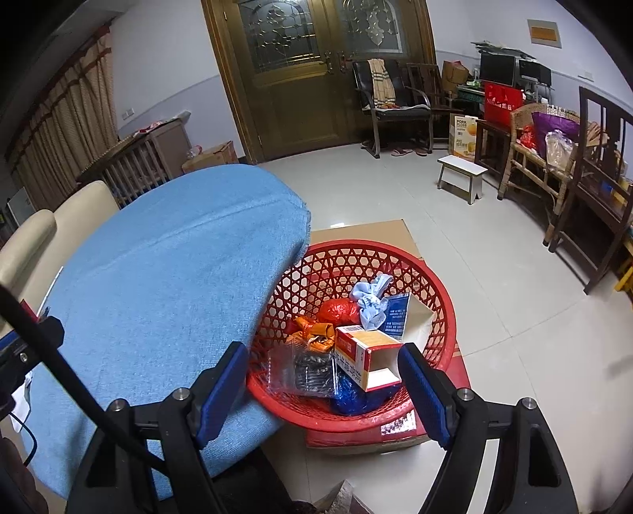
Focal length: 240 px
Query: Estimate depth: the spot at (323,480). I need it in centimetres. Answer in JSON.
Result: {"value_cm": 53.1}
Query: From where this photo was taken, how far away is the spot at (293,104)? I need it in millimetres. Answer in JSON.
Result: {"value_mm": 2045}
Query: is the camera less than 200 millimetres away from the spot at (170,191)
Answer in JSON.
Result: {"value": false}
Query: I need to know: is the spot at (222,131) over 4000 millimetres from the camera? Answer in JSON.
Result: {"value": false}
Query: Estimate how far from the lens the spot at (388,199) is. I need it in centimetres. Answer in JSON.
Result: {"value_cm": 145.2}
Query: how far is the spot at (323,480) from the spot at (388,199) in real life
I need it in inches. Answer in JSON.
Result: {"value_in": 58.8}
